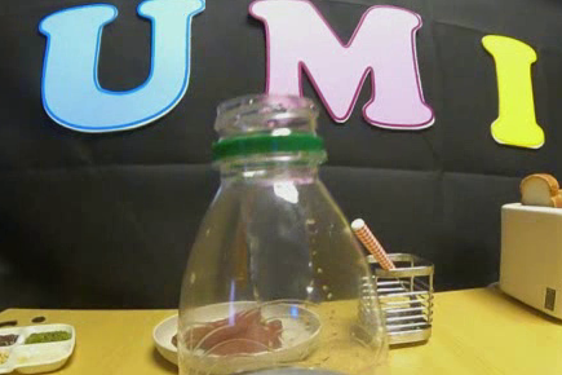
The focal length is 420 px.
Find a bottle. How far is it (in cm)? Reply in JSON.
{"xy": [279, 340], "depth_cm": 11.1}
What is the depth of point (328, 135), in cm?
70.9
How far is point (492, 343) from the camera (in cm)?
43.9
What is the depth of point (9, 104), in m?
0.582
